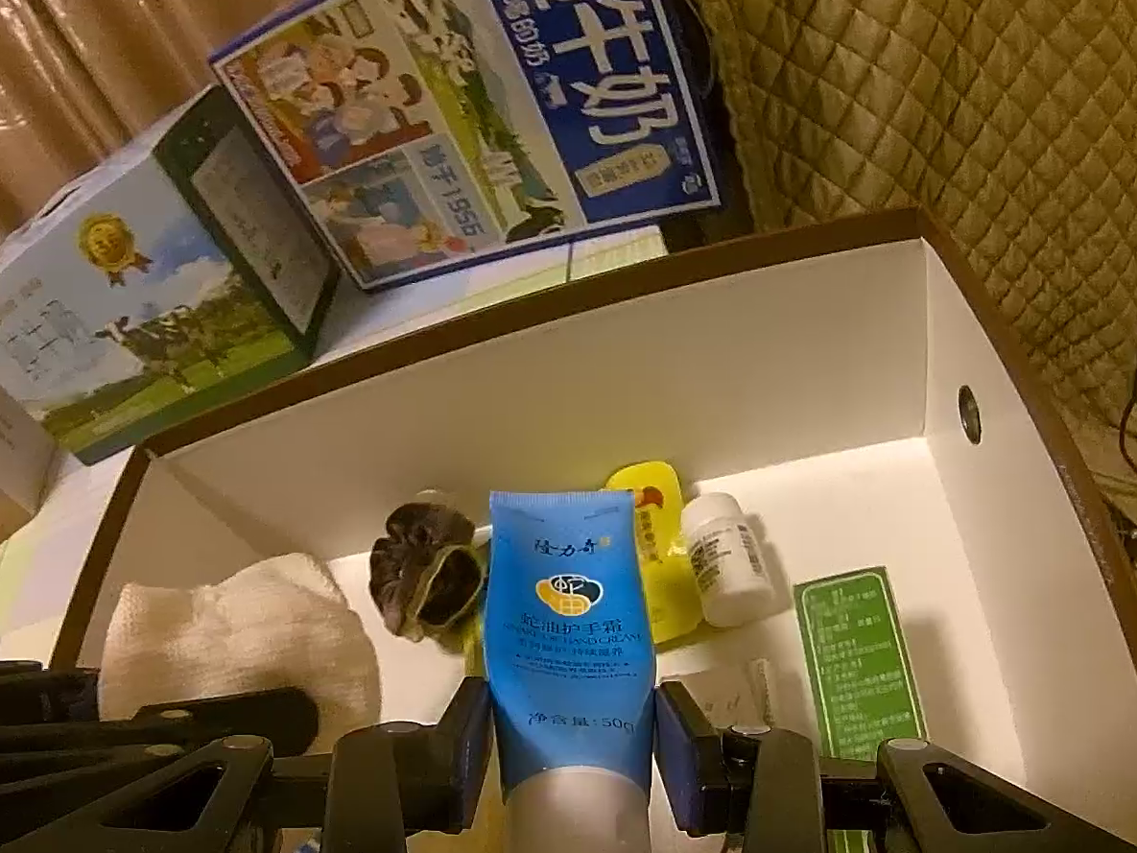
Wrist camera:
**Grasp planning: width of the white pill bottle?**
0.026 m

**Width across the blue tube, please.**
0.035 m

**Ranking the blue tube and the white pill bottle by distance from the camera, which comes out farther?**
The white pill bottle

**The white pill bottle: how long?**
0.052 m

